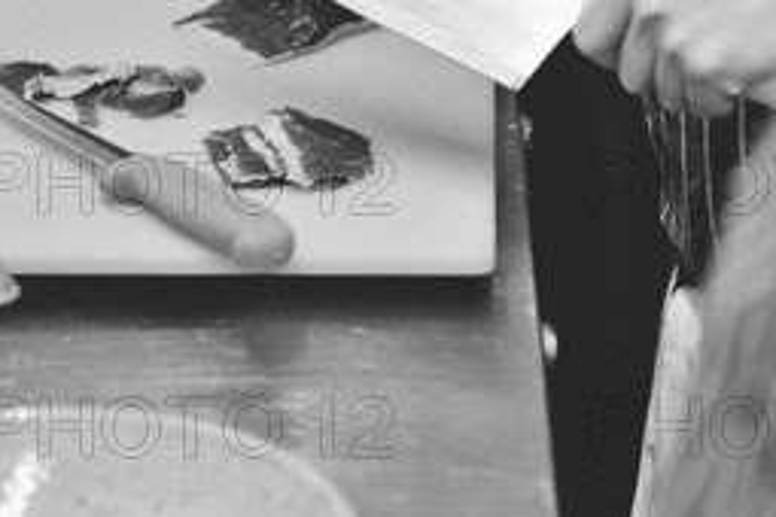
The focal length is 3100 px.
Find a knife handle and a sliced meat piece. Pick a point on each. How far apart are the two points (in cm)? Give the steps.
Knife handle: pixel (199, 211), depth ≈ 150.8 cm
Sliced meat piece: pixel (278, 22), depth ≈ 171.4 cm
Offset in the image plane ≈ 10.9 cm
Depth offset = 171.4 − 150.8 = 20.6 cm
Straight-line distance = √(offset in the image plane² + depth offset²) = √(10.9² + 20.6²) = 23.3 cm
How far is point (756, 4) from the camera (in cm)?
155.5
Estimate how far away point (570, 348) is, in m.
2.300
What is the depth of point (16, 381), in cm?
143.7
